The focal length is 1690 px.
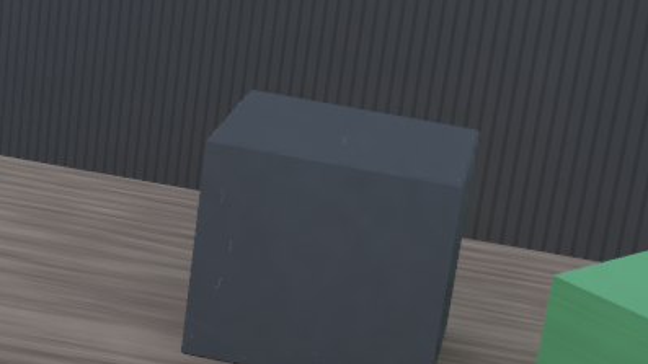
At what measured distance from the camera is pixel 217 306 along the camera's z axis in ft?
1.457

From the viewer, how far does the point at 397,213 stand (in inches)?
16.86

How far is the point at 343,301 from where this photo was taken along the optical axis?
43.8 cm

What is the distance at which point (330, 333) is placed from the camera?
0.441 m

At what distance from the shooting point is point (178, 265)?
511mm

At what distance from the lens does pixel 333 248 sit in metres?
0.434

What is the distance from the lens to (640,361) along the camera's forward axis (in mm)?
410

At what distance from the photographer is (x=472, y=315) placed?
1.654 feet
